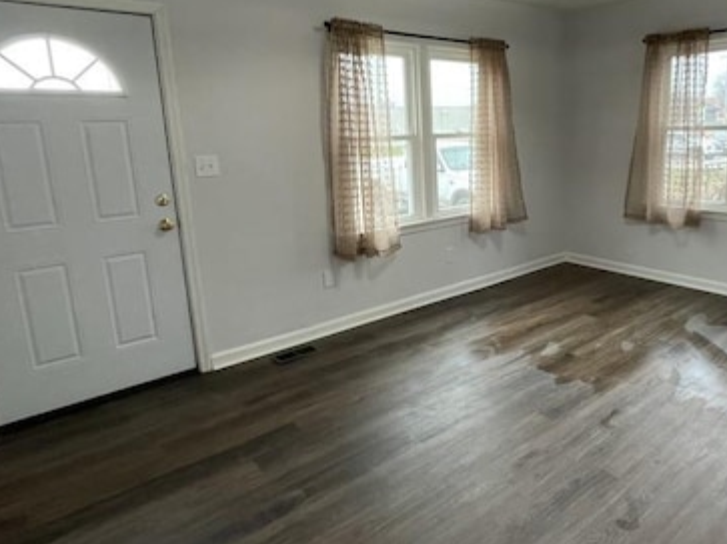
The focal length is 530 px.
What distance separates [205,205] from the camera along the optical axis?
129 inches

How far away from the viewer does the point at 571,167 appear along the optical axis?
190 inches

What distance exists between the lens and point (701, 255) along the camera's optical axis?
12.7 ft

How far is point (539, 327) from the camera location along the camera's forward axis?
3577mm

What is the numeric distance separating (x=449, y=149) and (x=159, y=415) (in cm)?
268

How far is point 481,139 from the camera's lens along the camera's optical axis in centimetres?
417

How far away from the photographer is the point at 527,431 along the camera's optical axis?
2410 millimetres

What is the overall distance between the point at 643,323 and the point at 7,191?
372 centimetres

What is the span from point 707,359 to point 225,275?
294 cm

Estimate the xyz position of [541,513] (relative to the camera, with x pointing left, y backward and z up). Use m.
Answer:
(-0.68, -1.92, -0.89)

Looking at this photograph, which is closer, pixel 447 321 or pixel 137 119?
pixel 137 119

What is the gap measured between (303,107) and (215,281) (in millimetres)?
1202

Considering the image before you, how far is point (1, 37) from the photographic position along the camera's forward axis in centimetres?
268

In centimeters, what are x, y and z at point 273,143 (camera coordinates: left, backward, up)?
(52, -338, 82)

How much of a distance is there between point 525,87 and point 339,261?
234cm

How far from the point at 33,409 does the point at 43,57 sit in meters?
1.73

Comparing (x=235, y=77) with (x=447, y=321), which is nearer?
(x=235, y=77)

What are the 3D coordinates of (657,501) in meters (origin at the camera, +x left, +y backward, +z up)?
(-1.12, -1.87, -0.87)

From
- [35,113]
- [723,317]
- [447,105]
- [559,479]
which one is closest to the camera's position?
[559,479]

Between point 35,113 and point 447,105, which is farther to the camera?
point 447,105

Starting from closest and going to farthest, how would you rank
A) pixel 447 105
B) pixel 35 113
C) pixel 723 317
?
pixel 35 113, pixel 723 317, pixel 447 105

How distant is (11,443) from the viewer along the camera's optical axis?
293cm

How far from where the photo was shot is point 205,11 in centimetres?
305
